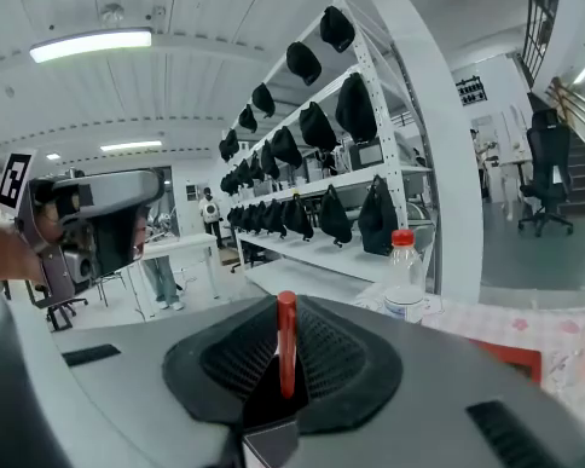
Q1. dist the slim red marker at pixel (287, 342) to point (258, 275) in feet?
A1. 7.3

Q2. Tell me how far into the scene point (258, 275) sits, measured from the camera. (Unit: feet)
A2. 7.4

Q3. Compare the depth of the slim red marker at pixel (287, 342) and point (190, 131). Which is farther?
A3. point (190, 131)

Q4. From the camera's point of view, which is nearer: point (380, 96) or point (239, 293)?
A4. point (380, 96)

Q5. Now find how far point (190, 131) is from point (326, 243). (Unit: feet)
A5. 12.8

Q6. What's the distance from my viewpoint to point (326, 243) in feet?
A6. 4.2

Q7. What distance separates point (250, 47) from the camera in feet?
A7. 4.9

